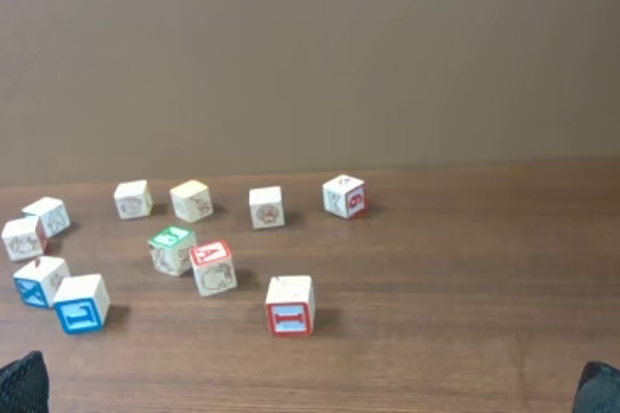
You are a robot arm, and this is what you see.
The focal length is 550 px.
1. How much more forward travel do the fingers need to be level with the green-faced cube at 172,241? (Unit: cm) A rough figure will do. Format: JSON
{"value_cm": 33}
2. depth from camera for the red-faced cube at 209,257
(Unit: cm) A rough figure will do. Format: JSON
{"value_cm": 43}
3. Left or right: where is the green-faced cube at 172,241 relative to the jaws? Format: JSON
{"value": "left"}
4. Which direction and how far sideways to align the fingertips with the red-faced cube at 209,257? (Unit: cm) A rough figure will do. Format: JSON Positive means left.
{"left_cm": 8}
